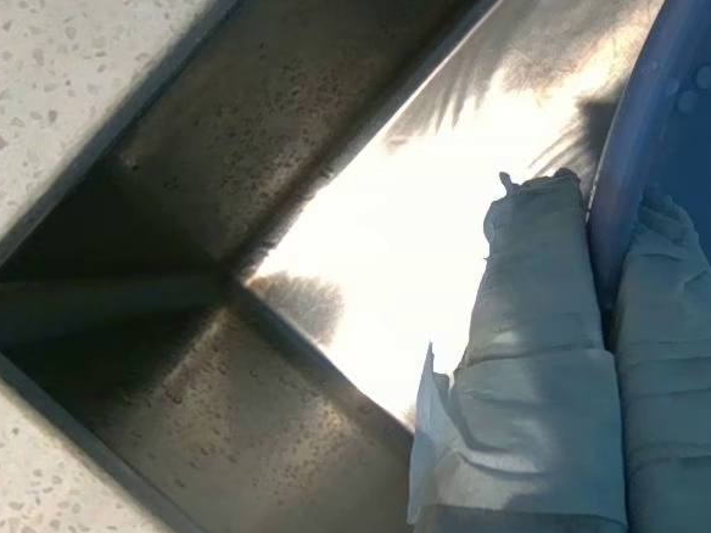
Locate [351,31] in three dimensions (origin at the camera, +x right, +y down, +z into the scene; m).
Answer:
(-0.001, -0.110, 0.373)

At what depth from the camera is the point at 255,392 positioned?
1.362 feet

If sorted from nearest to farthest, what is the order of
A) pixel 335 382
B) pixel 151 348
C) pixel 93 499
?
pixel 93 499, pixel 151 348, pixel 335 382

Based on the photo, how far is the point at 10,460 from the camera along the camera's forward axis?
281 millimetres

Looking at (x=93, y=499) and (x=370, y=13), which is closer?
(x=93, y=499)

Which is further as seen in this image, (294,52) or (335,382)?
(335,382)

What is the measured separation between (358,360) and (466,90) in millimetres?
177

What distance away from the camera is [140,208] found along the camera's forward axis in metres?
0.34

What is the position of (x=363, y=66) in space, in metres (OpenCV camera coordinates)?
(0.005, -0.105, 0.418)

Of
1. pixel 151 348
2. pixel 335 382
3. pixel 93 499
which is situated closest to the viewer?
pixel 93 499

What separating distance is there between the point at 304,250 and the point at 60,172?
0.22 metres

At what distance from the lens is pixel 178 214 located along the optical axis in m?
0.38

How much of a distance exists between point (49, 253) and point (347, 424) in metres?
0.21

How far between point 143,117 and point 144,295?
0.13m

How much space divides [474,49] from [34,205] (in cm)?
28.1

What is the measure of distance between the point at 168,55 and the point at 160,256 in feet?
0.45

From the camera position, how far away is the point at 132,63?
280 millimetres

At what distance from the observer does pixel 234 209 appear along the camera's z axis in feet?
1.40

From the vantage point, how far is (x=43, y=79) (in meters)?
0.28

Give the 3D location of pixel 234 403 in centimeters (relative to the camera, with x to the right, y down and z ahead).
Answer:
(-5.4, 6.4, 38.6)

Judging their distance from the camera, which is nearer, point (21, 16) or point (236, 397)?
point (21, 16)

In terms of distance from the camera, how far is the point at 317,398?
0.46 metres

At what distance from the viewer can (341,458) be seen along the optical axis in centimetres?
41.7
